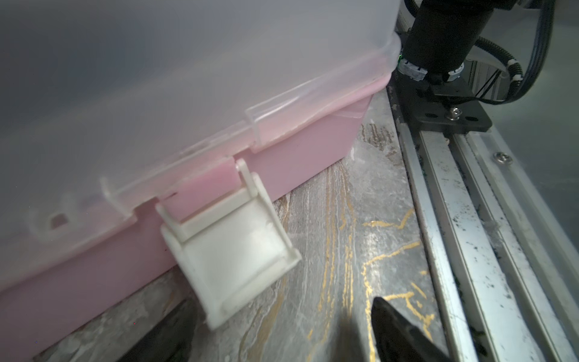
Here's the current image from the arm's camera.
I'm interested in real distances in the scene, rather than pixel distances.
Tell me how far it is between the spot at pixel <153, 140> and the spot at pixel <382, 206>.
About 14.7 cm

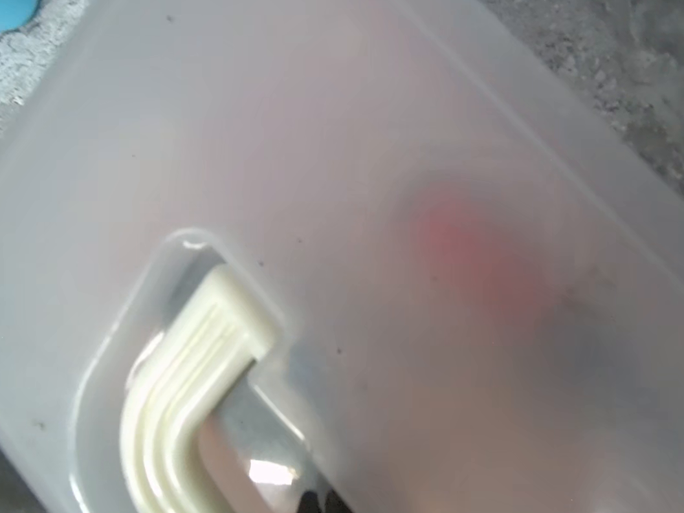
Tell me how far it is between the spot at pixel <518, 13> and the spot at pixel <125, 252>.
About 17.8 cm

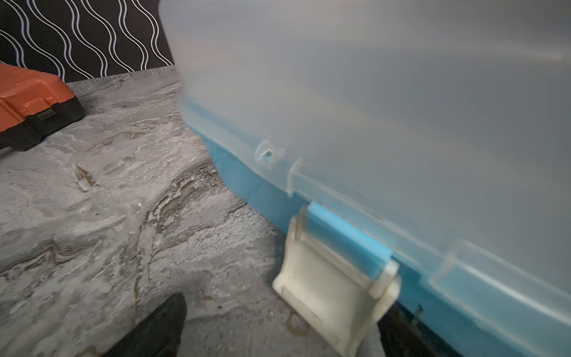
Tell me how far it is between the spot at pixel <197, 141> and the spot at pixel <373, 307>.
About 21.4 cm

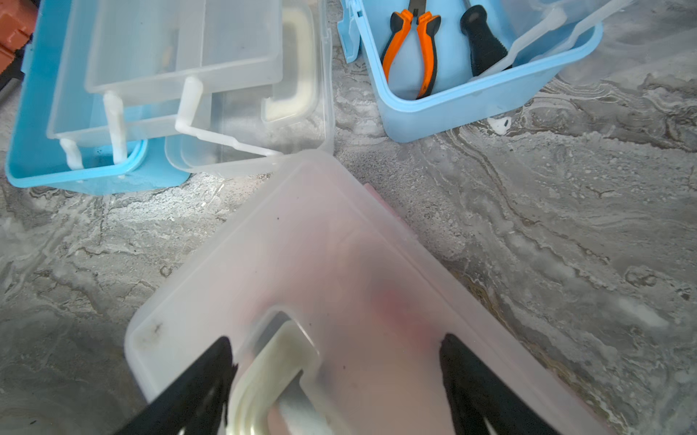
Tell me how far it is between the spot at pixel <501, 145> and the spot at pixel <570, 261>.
About 10.7 cm

